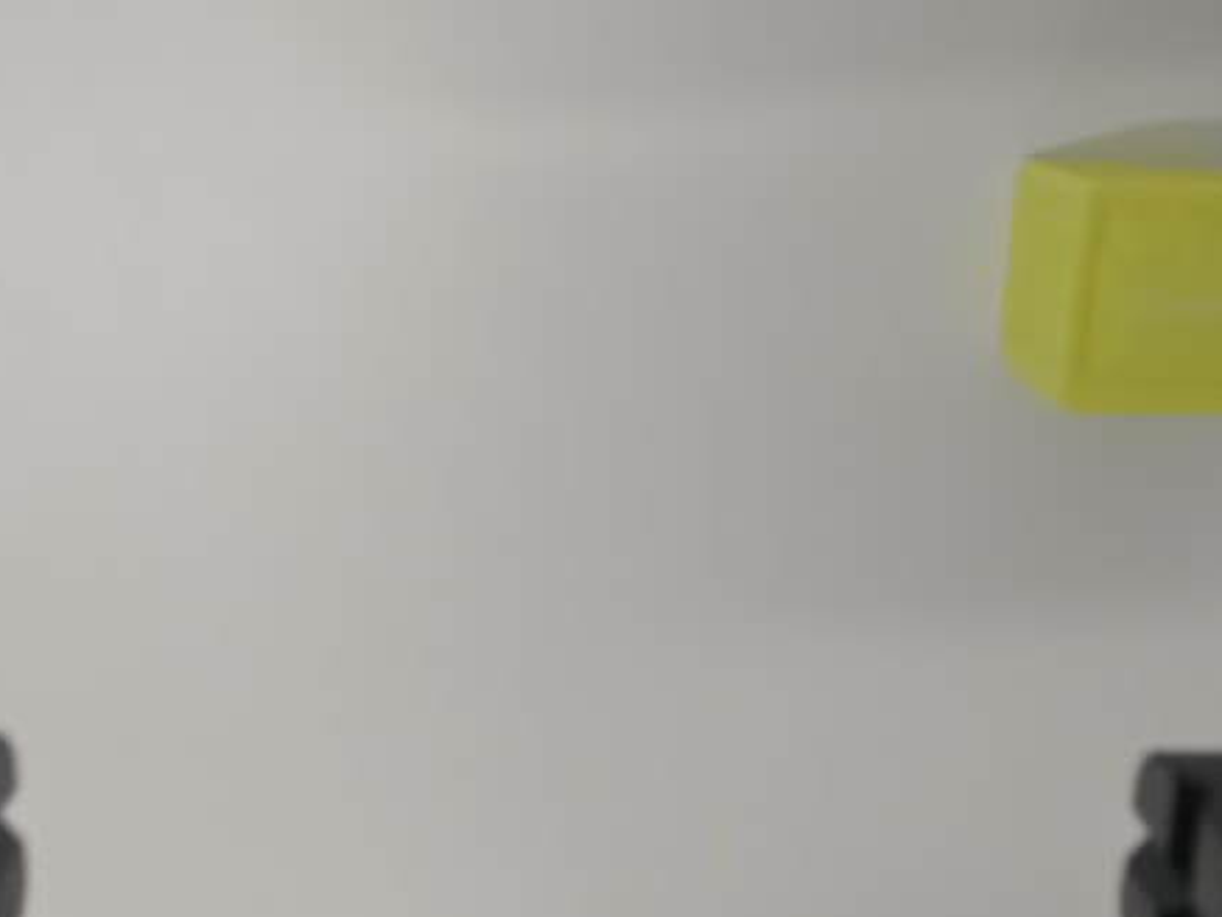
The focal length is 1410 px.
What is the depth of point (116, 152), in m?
0.379
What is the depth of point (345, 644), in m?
0.416
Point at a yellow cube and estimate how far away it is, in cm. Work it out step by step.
Location: (1153, 280)
Endpoints: (1148, 413), (1166, 170)
Span in pixels = √((1166 - 1148)² + (413 - 170)²) = 244 px
Real span ≈ 5.7 cm
Distance = focal length · real span / span in pixels = 1410 · 5.7 / 244 = 32.9 cm
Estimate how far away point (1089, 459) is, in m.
0.396
